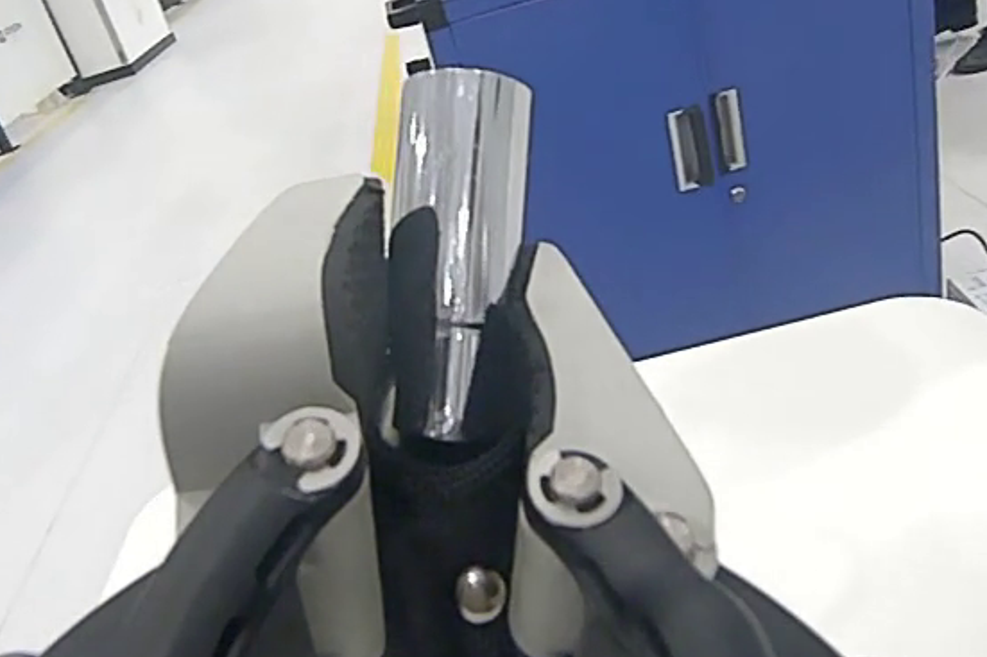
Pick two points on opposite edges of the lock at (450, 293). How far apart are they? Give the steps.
Real size ≈ 5.2 cm
Opposite edges: (441, 436), (466, 68)
Apparent size = √((466 - 441)² + (436 - 68)²) = 369 px
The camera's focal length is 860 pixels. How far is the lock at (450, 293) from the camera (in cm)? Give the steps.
Distance from the camera = focal length · real size / apparent size = 860 · 5.2 / 369 = 12.1 cm
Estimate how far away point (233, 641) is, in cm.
7.4
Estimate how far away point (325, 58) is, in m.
4.813
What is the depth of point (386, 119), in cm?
346.8
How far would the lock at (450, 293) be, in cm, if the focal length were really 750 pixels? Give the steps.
Distance from the camera = focal length · real size / apparent size = 750 · 5.2 / 369 = 10.6 cm
